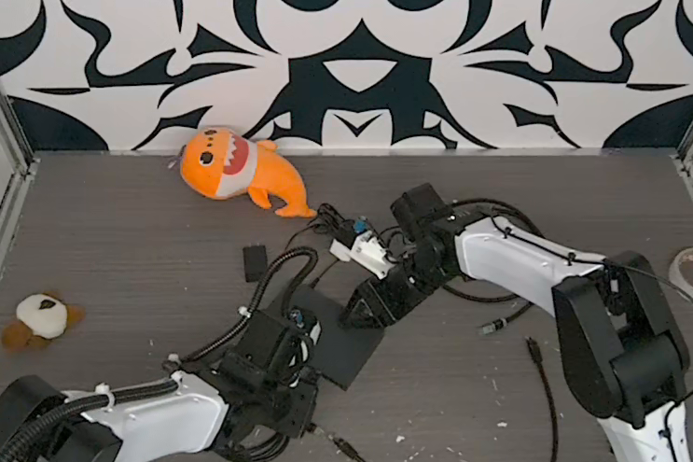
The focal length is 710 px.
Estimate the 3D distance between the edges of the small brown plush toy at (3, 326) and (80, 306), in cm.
10.6
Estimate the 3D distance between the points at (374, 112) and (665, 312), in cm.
70.1
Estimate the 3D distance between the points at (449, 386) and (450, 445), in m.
0.084
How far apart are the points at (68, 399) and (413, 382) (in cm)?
55.8
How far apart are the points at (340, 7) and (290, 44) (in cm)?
10.4
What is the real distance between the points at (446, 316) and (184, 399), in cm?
51.2
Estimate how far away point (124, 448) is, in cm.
53.5
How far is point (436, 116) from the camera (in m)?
1.239
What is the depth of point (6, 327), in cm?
99.7
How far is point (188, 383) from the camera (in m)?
0.650
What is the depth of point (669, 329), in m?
0.626
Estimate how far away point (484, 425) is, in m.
0.929
